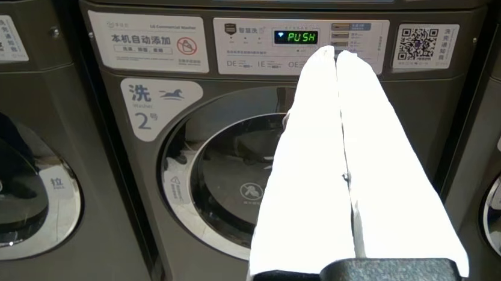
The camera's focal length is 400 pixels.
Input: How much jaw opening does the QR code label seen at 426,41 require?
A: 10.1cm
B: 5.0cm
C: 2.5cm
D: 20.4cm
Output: A: 10.1cm
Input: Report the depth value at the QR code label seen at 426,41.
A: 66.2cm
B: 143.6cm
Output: A: 66.2cm
